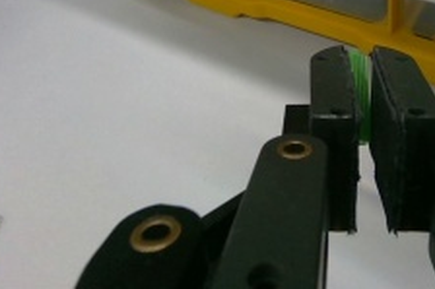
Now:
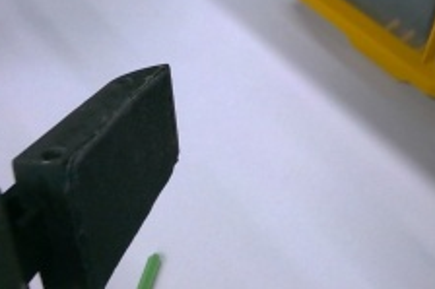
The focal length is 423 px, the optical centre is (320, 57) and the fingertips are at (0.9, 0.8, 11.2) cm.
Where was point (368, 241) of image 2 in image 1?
[204, 148]
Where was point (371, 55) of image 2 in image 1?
[209, 3]
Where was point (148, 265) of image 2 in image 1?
out of view
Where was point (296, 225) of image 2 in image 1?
[134, 155]
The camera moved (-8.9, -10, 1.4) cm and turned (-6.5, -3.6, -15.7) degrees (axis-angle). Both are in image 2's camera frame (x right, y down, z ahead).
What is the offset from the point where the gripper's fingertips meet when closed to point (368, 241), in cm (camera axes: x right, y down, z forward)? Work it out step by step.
Same point in image 1: (204, 148)
Lens distortion: small
Corrected for the turn = (204, 148) rotated by (6.5, 3.6, 15.7) degrees = (220, 68)
Disparity in y = 68 - 241 = -173 px
Pixels from centre = 68 - 57 = 11 px
Depth = (focal length * move down - pixels from centre * move ahead) / disparity = (423 * (-10) - 11 * 1.4) / (-173) = (-4230 - 15.4) / (-173) = -4245.4 / (-173) = 24.5 cm
Right of the camera = (x - centre x) * depth / focal length = (368 - 320) * 24.5 / 423 = 2.8 cm
Down from the camera = (y - centre y) * depth / focal length = (241 - 57) * 24.5 / 423 = 10.7 cm
Offset = (right, down, depth) - fingertips = (2.8, 10.7, 24.5) - (0.9, 0.8, 11.2) = (1.9, 9.9, 13.3) cm
Would the fingertips close on that exact spot? no
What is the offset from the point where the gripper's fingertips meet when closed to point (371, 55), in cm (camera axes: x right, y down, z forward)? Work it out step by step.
Same point in image 1: (209, 3)
Lens distortion: small
Corrected for the turn = (209, 3) rotated by (6.5, 3.6, 15.7) degrees = (260, -70)
Disparity in y = -70 - 55 = -125 px
Pixels from centre = -70 - 57 = -127 px
Depth = (focal length * move down - pixels from centre * move ahead) / disparity = (423 * (-10) - (-127) * 1.4) / (-125) = (-4230 - (-177.8)) / (-125) = -4052.2 / (-125) = 32.4 cm
Right of the camera = (x - centre x) * depth / focal length = (371 - 320) * 32.4 / 423 = 3.9 cm
Down from the camera = (y - centre y) * depth / focal length = (55 - 57) * 32.4 / 423 = -0.2 cm
Offset = (right, down, depth) - fingertips = (3.9, -0.2, 32.4) - (0.9, 0.8, 11.2) = (3.0, -1.0, 21.2) cm
Would the fingertips close on that exact spot? no
